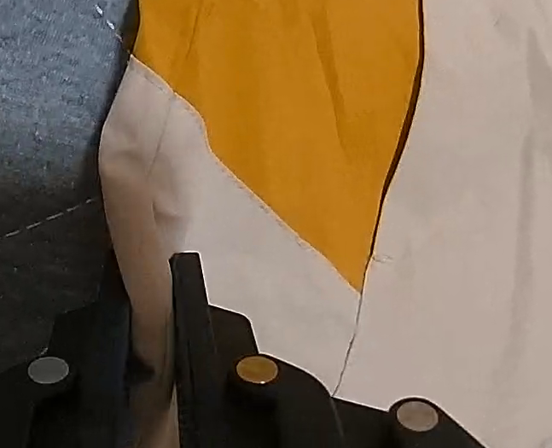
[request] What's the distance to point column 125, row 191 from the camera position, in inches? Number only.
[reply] 4.8
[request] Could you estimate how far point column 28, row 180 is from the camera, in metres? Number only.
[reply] 0.123
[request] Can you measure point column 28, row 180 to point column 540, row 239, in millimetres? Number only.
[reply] 211
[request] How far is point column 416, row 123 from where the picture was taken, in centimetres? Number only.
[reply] 18.0
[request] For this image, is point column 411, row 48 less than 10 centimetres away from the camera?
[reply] no
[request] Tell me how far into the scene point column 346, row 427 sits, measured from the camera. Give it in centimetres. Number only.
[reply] 7.5
